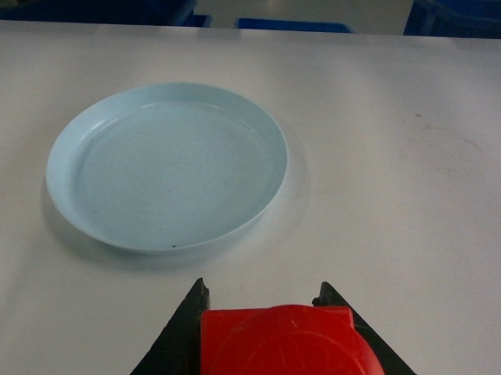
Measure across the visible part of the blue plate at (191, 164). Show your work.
True size ≈ 18.3 cm
Opposite edges: (46, 184), (288, 151)
Apparent size = √((288 − 46)² + (184 − 151)²) = 244 px
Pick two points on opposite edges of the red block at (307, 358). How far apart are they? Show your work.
True size ≈ 3.2 cm
Opposite edges: (200, 358), (377, 358)
Apparent size = 377 − 200 = 177 px
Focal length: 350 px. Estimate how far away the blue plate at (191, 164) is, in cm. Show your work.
Distance from the camera = focal length × true size ÷ apparent size = 350 × 18.3 ÷ 244 = 26.2 cm
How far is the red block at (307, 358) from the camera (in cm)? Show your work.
Distance from the camera = focal length × true size ÷ apparent size = 350 × 3.2 ÷ 177 = 6.3 cm
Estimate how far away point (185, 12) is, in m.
0.83
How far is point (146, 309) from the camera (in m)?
0.21
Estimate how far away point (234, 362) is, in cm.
6.4
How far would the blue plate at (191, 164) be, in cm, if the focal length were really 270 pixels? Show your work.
Distance from the camera = focal length × true size ÷ apparent size = 270 × 18.3 ÷ 244 = 20.2 cm
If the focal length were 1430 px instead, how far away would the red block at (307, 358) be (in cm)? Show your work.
Distance from the camera = focal length × true size ÷ apparent size = 1430 × 3.2 ÷ 177 = 25.9 cm
